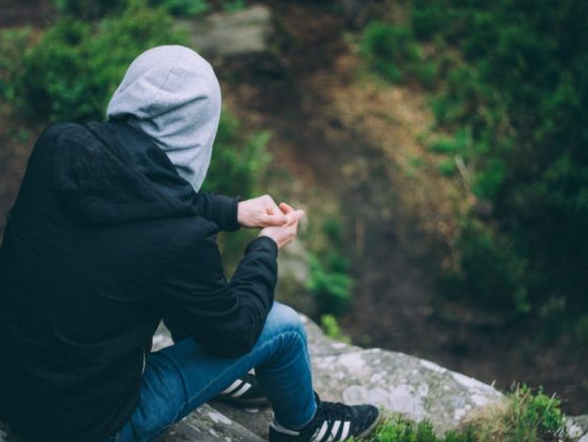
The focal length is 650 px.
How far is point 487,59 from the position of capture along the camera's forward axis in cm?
740

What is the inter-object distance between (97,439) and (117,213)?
92cm

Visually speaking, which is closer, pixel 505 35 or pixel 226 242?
pixel 226 242

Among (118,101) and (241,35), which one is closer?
(118,101)

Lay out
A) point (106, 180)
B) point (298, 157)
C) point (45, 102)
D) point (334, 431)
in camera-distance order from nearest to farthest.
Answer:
point (106, 180) → point (334, 431) → point (45, 102) → point (298, 157)

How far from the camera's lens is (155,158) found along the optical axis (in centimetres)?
233

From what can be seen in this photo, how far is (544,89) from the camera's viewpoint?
22.2 feet

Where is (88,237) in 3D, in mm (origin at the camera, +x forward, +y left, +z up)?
(2227, 712, -57)

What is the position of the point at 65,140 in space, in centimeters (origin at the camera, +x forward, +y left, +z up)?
(223, 79, 28)

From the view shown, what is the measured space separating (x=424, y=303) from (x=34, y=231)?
4.59 metres

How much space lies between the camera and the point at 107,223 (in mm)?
2197

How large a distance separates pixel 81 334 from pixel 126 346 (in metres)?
0.18

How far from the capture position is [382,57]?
7937 millimetres

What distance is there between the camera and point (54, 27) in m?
6.02

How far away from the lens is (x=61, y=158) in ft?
7.25

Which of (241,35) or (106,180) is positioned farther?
(241,35)

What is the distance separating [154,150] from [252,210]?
85 cm

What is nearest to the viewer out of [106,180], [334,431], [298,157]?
[106,180]

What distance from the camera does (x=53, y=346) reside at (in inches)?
89.9

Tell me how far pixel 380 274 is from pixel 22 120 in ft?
11.9

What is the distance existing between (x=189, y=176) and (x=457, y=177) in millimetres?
4809

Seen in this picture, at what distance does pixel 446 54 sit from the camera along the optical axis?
7.83 m

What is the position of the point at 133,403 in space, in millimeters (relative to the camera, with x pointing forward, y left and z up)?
(2556, 636, -722)
